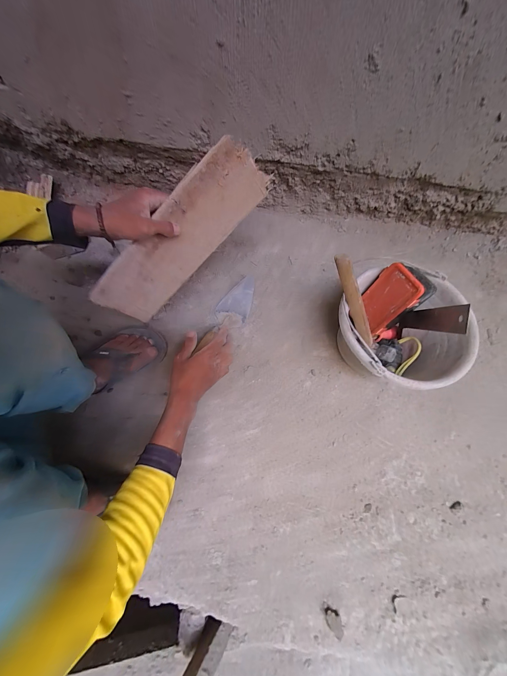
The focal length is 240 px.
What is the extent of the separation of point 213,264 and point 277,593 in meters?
0.718

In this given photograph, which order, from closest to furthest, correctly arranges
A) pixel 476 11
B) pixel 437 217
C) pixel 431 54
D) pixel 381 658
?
pixel 476 11 < pixel 431 54 < pixel 381 658 < pixel 437 217

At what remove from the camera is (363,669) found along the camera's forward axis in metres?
0.830

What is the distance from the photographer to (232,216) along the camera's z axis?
43.1 centimetres

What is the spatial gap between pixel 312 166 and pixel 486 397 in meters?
0.662

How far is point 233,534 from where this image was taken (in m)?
0.476

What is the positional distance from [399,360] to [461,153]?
419 millimetres

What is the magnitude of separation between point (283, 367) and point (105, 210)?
1.449ft

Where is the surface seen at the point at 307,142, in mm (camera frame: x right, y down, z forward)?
(109, -399, 483)

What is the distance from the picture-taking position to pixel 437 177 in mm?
511

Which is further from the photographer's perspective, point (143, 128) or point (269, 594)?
point (143, 128)

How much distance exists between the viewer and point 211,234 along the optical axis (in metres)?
0.434

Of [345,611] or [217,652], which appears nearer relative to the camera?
[345,611]

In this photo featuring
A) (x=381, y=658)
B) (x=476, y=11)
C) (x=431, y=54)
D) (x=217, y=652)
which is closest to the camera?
(x=476, y=11)

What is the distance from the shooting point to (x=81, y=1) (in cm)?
34.0

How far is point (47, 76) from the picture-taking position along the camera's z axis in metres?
0.427

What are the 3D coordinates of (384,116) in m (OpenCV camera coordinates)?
(0.237, -0.400, 0.427)

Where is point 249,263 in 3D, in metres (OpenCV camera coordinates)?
(-0.011, -0.201, 0.641)

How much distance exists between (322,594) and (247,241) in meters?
0.791

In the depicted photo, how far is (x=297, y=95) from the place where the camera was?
0.419 metres

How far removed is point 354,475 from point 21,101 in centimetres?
102.2

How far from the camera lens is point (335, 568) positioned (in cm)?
45.9
